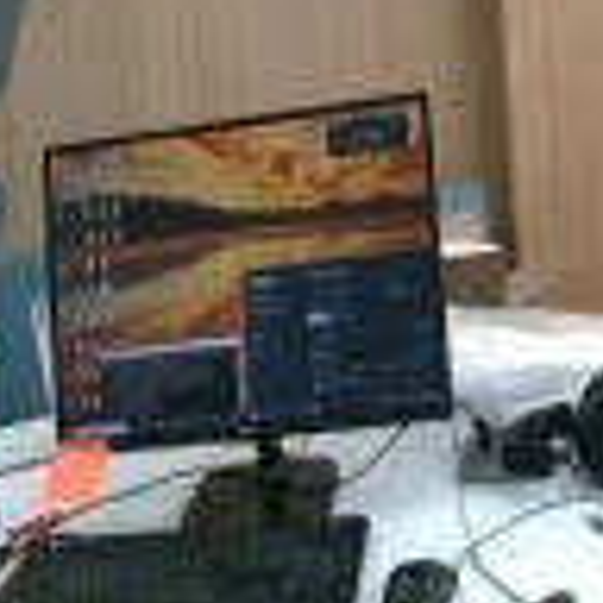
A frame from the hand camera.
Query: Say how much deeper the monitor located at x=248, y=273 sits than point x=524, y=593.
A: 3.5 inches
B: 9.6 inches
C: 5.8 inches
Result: B: 9.6 inches
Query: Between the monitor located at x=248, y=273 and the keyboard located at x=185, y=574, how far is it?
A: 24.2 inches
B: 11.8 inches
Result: B: 11.8 inches
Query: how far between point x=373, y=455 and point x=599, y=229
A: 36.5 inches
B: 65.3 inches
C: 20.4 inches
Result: B: 65.3 inches
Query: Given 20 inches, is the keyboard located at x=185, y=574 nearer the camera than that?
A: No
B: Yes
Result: A: No
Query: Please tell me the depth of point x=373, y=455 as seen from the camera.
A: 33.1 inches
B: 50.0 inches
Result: B: 50.0 inches
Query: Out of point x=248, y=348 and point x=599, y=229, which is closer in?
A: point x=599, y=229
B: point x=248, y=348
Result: B: point x=248, y=348
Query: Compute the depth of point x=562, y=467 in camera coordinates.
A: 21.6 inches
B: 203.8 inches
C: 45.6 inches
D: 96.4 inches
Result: C: 45.6 inches
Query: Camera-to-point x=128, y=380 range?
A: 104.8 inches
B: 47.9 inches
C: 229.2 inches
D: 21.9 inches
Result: B: 47.9 inches
